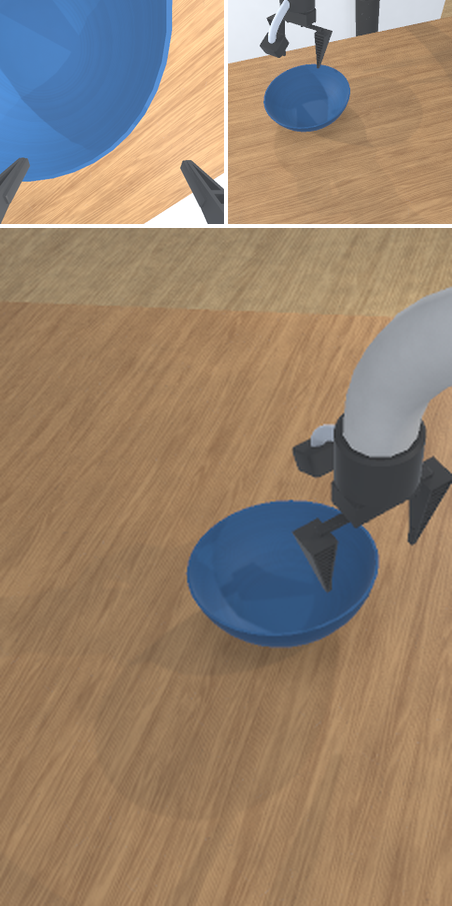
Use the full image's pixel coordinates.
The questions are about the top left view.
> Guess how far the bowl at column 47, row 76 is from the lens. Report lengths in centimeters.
approximately 15.0 cm
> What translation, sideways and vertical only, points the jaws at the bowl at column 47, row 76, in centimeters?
left: 5.4 cm and up: 2.7 cm
